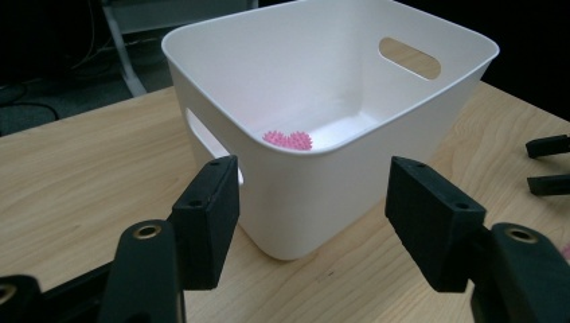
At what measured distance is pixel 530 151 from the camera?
376 millimetres

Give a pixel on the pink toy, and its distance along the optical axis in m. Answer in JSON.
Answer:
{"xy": [288, 140], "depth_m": 0.324}

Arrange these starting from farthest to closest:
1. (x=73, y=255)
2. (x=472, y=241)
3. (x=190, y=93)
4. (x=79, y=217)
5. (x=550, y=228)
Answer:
(x=550, y=228) > (x=79, y=217) > (x=73, y=255) > (x=190, y=93) > (x=472, y=241)

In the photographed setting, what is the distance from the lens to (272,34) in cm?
30.6

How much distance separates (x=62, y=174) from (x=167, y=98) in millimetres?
162

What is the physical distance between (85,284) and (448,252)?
0.270 feet

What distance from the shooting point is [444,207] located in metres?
0.071

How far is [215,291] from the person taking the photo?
0.793ft

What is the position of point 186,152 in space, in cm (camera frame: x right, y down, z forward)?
(-11.7, -1.1, 34.6)

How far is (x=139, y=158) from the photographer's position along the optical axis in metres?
0.335

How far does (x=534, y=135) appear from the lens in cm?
41.6

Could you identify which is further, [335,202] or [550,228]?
[550,228]

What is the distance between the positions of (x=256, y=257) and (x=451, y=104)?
21.1 centimetres

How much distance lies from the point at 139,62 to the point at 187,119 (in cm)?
180.5

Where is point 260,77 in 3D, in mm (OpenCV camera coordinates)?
(-28, -95, 328)

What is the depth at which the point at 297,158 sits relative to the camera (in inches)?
5.97

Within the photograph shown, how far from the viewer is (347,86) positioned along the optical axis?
0.409 metres

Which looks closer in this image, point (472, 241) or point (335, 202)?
point (472, 241)

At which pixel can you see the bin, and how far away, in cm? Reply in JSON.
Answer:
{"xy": [323, 202], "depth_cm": 19.7}
